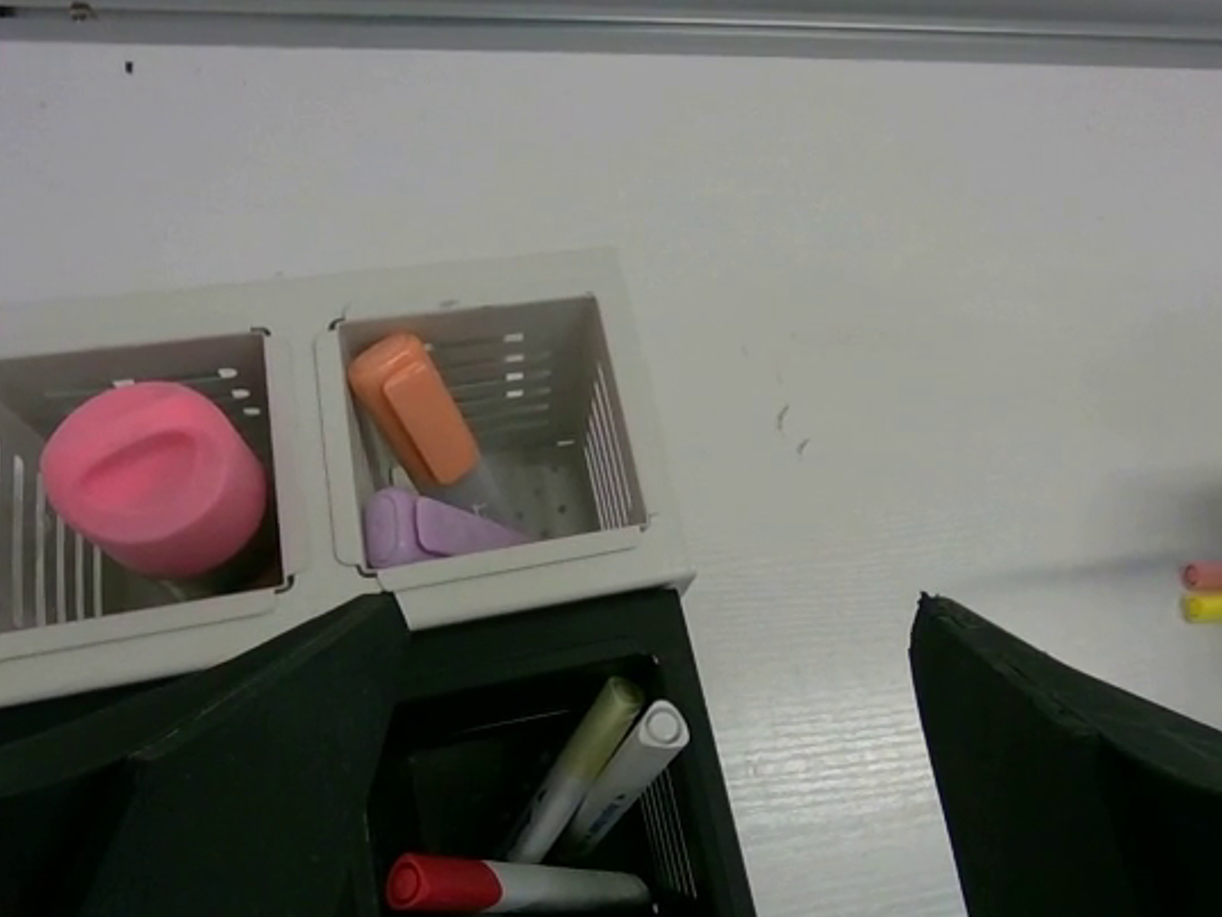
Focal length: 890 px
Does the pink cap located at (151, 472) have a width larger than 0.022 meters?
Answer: yep
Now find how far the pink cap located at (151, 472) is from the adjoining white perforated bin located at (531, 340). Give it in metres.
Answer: 0.114 meters
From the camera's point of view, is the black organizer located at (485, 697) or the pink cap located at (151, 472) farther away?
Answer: the black organizer
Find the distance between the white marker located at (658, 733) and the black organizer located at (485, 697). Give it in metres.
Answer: 0.053 meters
